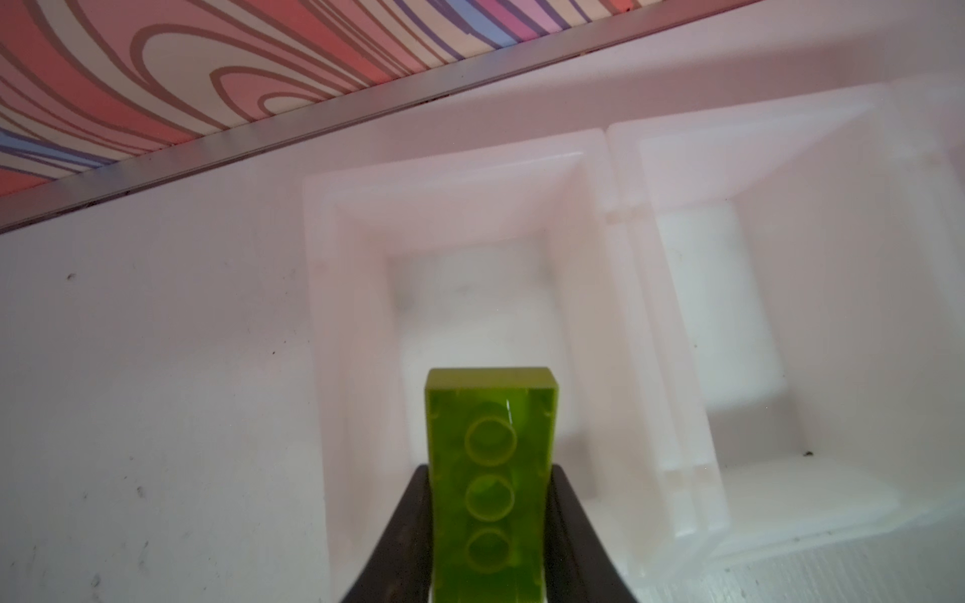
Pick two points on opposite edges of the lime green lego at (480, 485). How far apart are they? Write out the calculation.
Real size ≈ 2.8 cm
Endpoints: (430, 485), (547, 485)
Apparent size = 547 - 430 = 117 px
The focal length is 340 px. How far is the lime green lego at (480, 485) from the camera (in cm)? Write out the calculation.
Distance = focal length · real size / apparent size = 340 · 2.8 / 117 = 8.1 cm
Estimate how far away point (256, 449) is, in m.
0.19
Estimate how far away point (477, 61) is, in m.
0.25
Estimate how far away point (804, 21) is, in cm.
24.2
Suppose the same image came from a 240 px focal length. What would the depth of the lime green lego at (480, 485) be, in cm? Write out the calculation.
Distance = focal length · real size / apparent size = 240 · 2.8 / 117 = 5.7 cm
